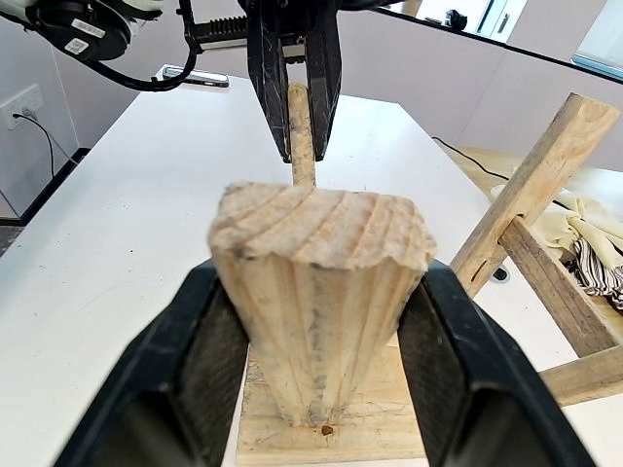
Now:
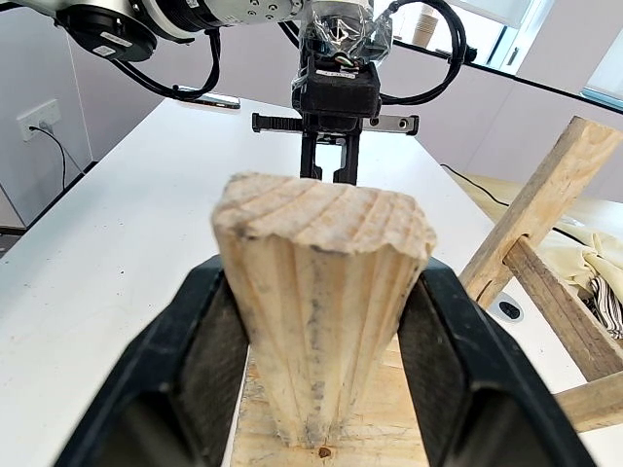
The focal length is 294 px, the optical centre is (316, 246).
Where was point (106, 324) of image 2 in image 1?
[122, 298]
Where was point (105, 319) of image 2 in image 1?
[121, 294]
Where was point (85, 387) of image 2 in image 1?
[110, 354]
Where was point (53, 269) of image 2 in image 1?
[64, 250]
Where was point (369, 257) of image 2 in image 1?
moved
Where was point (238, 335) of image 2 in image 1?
on the gripper
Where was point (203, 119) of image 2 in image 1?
[193, 98]
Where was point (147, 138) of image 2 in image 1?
[138, 120]
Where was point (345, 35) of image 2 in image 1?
out of view
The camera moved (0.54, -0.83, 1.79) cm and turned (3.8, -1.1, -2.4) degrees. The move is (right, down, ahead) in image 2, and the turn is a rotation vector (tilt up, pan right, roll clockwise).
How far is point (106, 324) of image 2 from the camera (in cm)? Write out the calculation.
Match in image 1: (122, 298)
Lens distortion: small
With the camera's turn undone = (122, 298) rotated by (-3.8, 1.1, 2.4) degrees = (125, 309)
Parallax in x = 125 − 106 = 19 px
Pixels from centre = 125 − 316 = -191 px
Depth = (focal length × move right − pixels from centre × move ahead) / parallax = (294 × 0.54 − (-191) × 1.79) / 19 = (158.76 − (-341.89)) / 19 = 500.65 / 19 = 26.3 cm
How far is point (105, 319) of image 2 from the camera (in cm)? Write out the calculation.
Match in image 1: (121, 294)
Lens distortion: small
With the camera's turn undone = (121, 294) rotated by (-3.8, 1.1, 2.4) degrees = (124, 305)
Parallax in x = 124 − 105 = 19 px
Pixels from centre = 124 − 316 = -192 px
Depth = (focal length × move right − pixels from centre × move ahead) / parallax = (294 × 0.54 − (-192) × 1.79) / 19 = (158.76 − (-343.68)) / 19 = 502.44 / 19 = 26.4 cm
